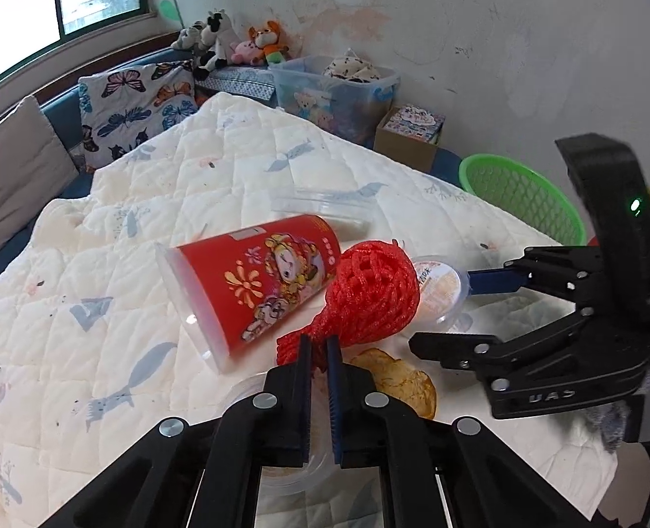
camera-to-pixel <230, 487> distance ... 44 mm.
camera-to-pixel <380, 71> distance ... 968 mm.
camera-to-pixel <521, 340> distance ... 116 mm.
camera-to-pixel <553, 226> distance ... 470 mm.
